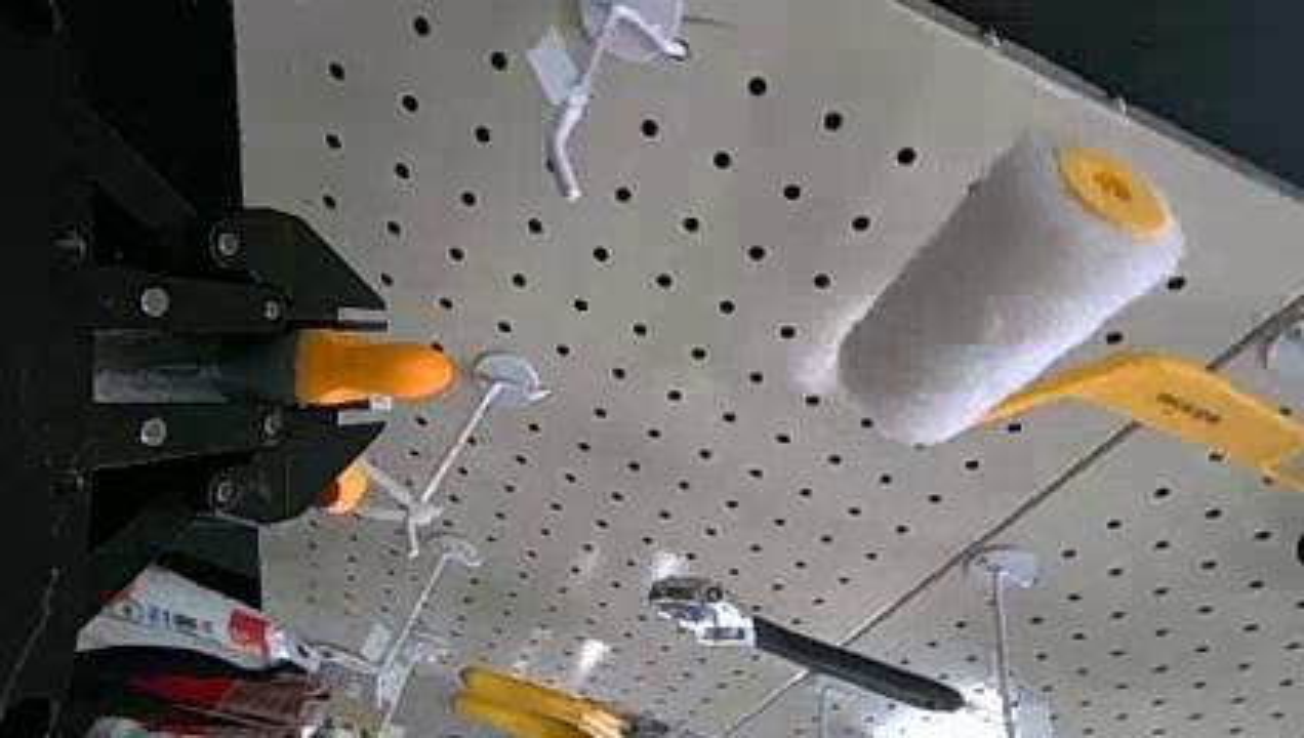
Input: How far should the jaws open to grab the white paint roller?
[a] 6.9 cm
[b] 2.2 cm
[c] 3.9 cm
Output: c
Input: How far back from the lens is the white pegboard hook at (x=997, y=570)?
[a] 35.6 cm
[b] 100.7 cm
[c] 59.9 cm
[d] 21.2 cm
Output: a
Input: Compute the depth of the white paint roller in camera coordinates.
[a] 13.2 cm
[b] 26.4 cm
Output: a
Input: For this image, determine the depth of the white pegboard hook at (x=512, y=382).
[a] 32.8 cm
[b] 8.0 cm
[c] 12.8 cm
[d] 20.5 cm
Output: a
